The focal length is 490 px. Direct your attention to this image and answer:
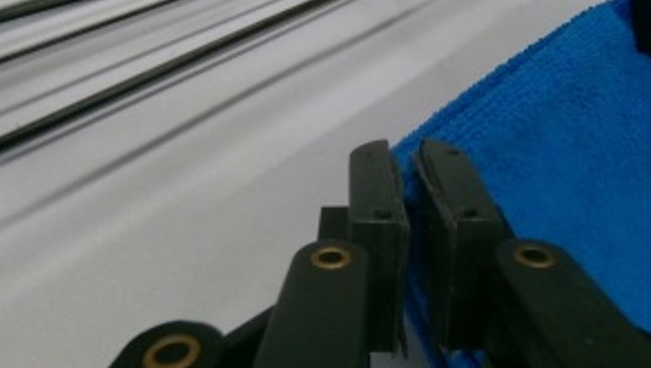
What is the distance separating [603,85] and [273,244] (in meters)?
0.12

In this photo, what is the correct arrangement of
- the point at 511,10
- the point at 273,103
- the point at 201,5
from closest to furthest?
1. the point at 273,103
2. the point at 201,5
3. the point at 511,10

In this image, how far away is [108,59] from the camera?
0.18 m

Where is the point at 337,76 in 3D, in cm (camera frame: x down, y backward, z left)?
(-4.5, -19.9, -0.5)

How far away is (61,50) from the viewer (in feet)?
0.59

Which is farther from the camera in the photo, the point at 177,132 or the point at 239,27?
the point at 239,27

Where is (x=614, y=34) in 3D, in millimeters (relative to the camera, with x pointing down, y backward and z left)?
(-52, -158, -100)

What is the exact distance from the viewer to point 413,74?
20.8 cm

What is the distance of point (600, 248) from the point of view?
0.531 feet

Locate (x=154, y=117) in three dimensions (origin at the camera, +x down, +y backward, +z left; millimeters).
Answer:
(-24, -173, 60)

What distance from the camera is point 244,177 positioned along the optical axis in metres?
0.17

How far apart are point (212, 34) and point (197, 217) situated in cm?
8.4

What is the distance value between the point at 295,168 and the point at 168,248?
0.163 ft

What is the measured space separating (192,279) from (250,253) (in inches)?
0.73

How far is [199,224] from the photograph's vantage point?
0.15 m

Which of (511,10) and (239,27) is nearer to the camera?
(239,27)

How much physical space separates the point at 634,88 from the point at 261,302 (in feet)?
0.48

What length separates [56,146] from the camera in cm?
16.1

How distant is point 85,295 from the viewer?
139 mm

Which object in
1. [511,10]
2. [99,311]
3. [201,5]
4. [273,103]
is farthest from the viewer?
[511,10]

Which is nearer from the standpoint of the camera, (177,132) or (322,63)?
(177,132)

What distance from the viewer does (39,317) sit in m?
0.13
